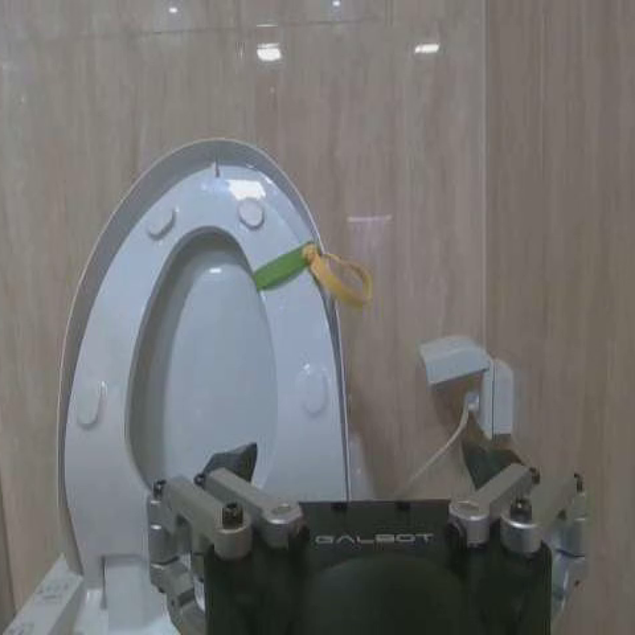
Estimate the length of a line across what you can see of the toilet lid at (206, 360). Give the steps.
Physical size ≈ 36.5 cm
Opposite edges: (63, 366), (340, 356)
Size in the image = √((340 − 63)² + (366 − 356)²) = 277 px
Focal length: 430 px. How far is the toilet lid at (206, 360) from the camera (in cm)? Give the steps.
Distance = focal length × physical size ÷ size in the image = 430 × 36.5 ÷ 277 = 56.7 cm
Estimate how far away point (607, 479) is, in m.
0.49
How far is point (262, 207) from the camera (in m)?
0.59
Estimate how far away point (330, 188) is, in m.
0.87
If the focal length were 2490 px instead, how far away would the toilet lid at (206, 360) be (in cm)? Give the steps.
Distance = focal length × physical size ÷ size in the image = 2490 × 36.5 ÷ 277 = 328.1 cm
